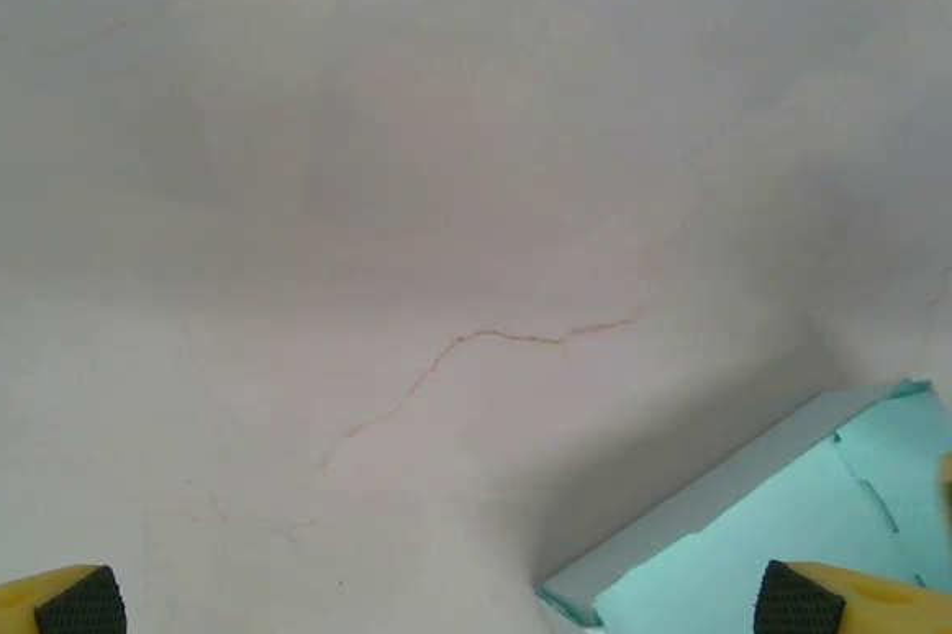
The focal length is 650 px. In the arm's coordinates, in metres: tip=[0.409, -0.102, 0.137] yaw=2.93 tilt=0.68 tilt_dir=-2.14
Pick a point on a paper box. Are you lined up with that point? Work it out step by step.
Paper box: pixel (838, 485)
Spot straight below the gripper: (337, 533)
Offset right in the picture ≈ 0.200 m
Offset up in the picture ≈ 0.012 m
Picture right, in the arm's axes = (cos(yaw), sin(yaw)) = (cos(2.93), sin(2.93)) = (-0.978, 0.210)
Picture up, in the arm's axes = (-sin(yaw), cos(yaw)) = (-0.210, -0.978)
Move = offset right × picture right + offset up × picture up = 0.200 × (-0.978, 0.210) + 0.012 × (-0.210, -0.978) = (-0.198, 0.030) m
Target = tip + move = (0.409, -0.102) + (-0.198, 0.030) = (0.211, -0.072) m
Distance to move = √((-0.198)² + 0.030²) = 0.200 m
Lined up (within 0.02 m)? 0.200 ≥ 0.02, so no
